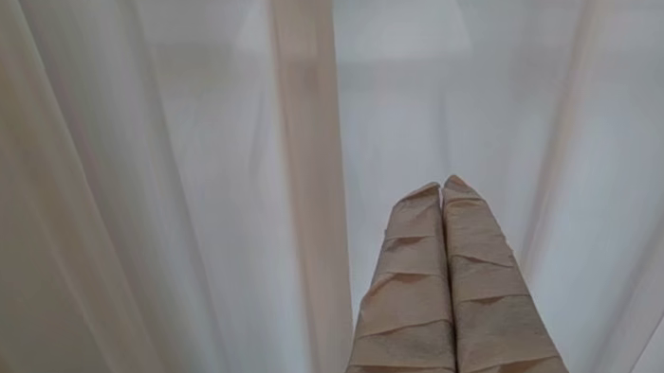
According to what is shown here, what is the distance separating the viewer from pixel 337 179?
0.561 m

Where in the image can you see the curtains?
(65, 220)

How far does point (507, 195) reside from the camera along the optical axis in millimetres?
575

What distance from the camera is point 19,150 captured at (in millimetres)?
535

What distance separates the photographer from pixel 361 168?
56.4 cm

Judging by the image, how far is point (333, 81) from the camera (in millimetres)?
500
